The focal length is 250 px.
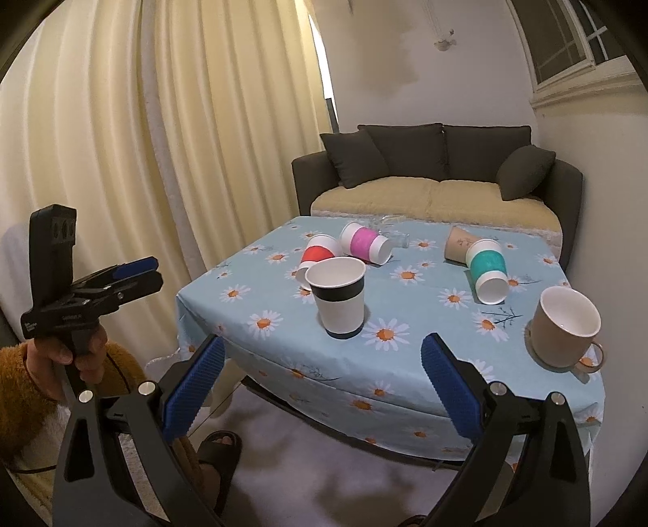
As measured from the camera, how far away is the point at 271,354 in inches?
14.03

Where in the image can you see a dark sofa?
[438, 183]

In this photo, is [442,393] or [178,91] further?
[178,91]

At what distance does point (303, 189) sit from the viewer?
3.808ft

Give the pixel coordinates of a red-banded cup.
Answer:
(315, 260)

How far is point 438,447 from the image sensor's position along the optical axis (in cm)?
27.0

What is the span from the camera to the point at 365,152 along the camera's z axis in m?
1.228

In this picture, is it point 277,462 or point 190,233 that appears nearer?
point 277,462

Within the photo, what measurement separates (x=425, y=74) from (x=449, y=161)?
1.978 ft

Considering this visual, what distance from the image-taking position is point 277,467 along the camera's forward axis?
48.2 centimetres

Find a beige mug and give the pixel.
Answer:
(565, 328)

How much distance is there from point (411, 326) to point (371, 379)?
0.313ft

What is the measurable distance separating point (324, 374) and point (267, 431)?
0.451 metres

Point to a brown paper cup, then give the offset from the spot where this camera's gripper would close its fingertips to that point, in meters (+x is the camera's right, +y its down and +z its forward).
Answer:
(457, 243), offset (0.247, -0.082, 0.274)

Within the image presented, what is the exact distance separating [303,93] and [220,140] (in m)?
0.783

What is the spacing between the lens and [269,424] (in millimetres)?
604

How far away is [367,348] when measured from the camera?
11.75 inches

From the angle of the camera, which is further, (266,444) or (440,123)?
(440,123)

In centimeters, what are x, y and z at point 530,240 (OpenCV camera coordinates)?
(52.6, -7.2, 45.5)

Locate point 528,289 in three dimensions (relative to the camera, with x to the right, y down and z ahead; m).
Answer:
(0.359, 0.035, 0.317)

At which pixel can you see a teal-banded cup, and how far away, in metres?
(487,270), 0.304 metres

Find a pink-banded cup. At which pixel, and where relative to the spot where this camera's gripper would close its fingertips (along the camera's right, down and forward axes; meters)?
(365,243), offset (0.084, -0.084, 0.335)

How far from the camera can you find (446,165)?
1203mm
